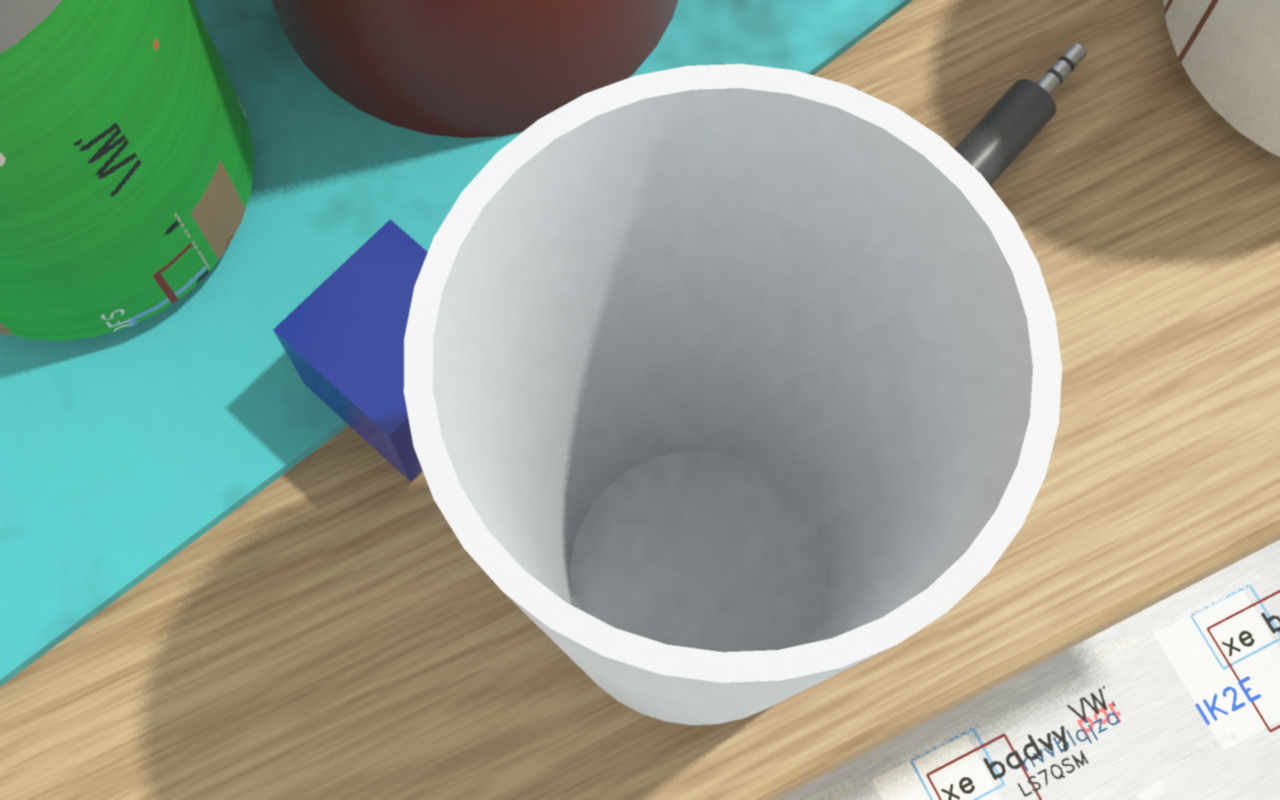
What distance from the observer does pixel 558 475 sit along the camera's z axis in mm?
252

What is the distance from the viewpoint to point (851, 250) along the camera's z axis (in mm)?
207

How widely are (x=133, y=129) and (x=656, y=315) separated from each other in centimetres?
8.1

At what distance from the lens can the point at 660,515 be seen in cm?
27.7

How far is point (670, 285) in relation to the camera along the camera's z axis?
0.226 m

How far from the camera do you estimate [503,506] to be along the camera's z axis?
21.0 centimetres

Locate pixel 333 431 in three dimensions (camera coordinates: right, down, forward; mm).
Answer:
(-53, 5, 284)

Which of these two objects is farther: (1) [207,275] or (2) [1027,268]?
(1) [207,275]

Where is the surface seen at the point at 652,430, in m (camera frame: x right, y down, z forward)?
(0.002, 0.005, 0.269)

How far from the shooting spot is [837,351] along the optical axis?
0.755 ft

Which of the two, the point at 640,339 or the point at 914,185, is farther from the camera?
the point at 640,339

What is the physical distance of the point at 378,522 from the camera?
11.07 inches

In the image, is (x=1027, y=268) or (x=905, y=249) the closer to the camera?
(x=1027, y=268)

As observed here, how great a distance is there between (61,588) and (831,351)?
13.6 cm

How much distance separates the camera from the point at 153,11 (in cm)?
23.3

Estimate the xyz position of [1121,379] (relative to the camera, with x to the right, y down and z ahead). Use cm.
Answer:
(8.5, -0.4, 29.0)

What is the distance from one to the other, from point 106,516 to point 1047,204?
0.175 metres

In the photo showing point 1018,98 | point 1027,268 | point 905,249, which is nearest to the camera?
point 1027,268

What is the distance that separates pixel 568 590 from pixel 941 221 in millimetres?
107

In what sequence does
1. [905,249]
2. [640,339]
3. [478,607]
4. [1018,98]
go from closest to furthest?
[905,249], [640,339], [478,607], [1018,98]

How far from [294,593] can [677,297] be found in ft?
0.302

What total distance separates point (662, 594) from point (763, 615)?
0.056 ft

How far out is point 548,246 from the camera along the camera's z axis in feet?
0.656
